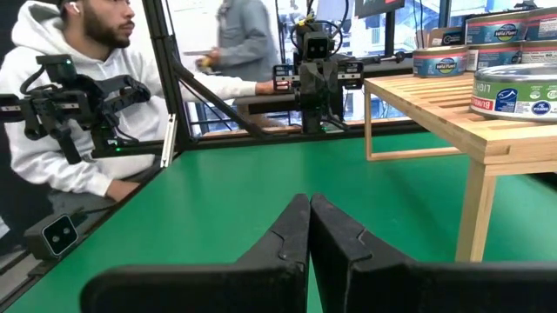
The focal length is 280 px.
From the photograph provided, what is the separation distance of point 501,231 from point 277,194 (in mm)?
312

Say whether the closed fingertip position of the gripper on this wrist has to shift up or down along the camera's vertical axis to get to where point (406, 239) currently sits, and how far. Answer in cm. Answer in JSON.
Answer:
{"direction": "down", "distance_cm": 8.3}

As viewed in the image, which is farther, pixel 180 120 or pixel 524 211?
pixel 180 120

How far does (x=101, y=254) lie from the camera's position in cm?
37.5

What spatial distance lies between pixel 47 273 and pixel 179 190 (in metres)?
0.22

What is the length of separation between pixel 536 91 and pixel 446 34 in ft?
8.98

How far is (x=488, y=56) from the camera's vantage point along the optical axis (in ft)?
1.56

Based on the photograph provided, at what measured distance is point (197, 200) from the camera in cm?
49.0

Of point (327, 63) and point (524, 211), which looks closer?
point (524, 211)

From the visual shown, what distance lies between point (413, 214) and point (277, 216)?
0.637 feet

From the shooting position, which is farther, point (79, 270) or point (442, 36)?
point (442, 36)

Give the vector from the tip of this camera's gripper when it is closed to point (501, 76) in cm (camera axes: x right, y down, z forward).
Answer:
(15.5, -8.0, 10.0)

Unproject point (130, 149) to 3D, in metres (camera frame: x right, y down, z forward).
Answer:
(-0.418, -0.024, 0.777)

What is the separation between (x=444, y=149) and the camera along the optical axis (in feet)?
1.91

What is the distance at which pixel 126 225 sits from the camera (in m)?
0.43

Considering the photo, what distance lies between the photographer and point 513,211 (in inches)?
14.77

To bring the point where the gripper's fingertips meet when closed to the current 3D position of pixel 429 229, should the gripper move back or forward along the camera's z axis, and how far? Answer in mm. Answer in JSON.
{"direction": "forward", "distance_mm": 251}

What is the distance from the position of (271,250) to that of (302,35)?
59.6cm

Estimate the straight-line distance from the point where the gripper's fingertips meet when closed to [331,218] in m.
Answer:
0.03

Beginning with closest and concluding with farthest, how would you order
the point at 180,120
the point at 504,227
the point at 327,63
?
1. the point at 504,227
2. the point at 327,63
3. the point at 180,120

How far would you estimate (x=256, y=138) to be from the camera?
788 mm

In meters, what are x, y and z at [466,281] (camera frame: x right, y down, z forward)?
(0.023, 0.015, 0.034)

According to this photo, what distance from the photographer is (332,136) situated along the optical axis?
2.489ft

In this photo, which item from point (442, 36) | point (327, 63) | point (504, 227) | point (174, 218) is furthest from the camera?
point (442, 36)

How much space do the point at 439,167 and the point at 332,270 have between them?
529 mm

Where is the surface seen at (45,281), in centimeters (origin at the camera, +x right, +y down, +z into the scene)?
(-28.6, 15.0, 33.8)

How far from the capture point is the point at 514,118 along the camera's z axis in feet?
0.69
